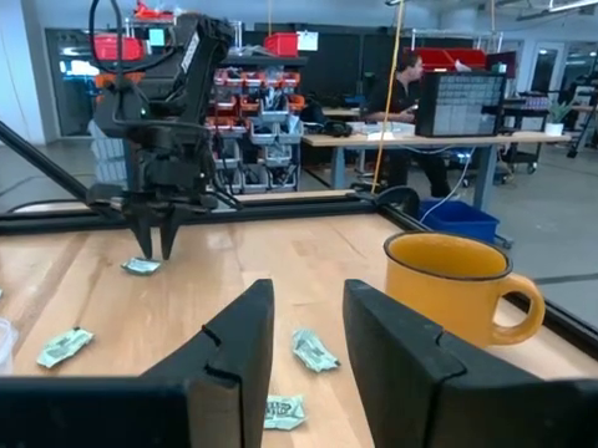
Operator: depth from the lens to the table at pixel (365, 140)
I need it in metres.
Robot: 2.566
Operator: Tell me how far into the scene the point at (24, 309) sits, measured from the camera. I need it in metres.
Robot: 0.426
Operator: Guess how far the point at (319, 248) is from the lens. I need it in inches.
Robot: 24.7
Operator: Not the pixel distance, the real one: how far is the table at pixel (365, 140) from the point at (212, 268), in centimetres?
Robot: 216.6
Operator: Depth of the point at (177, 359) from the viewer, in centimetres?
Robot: 6.2
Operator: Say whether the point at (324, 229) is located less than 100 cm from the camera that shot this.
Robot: Yes.
